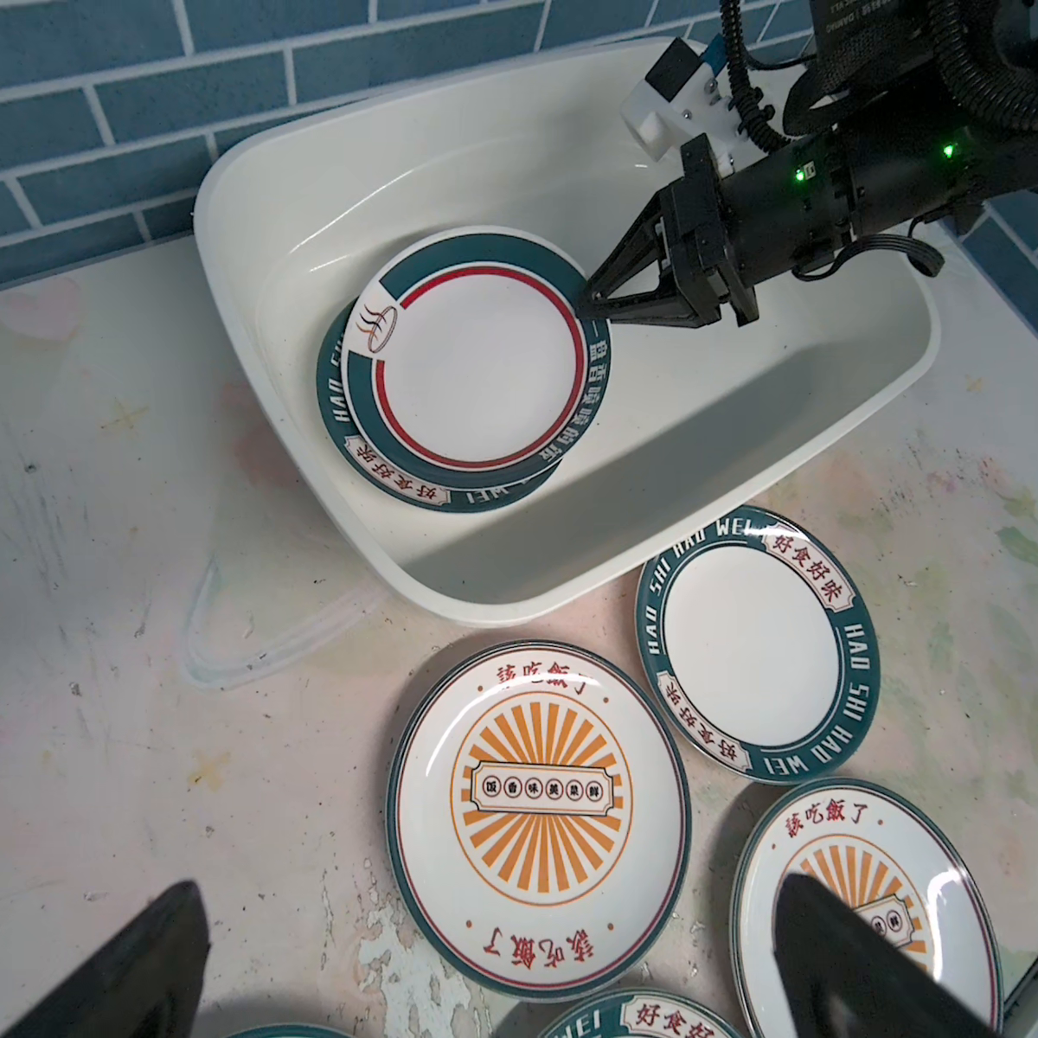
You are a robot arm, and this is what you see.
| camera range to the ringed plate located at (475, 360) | 405 mm |
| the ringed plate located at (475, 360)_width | 177 mm |
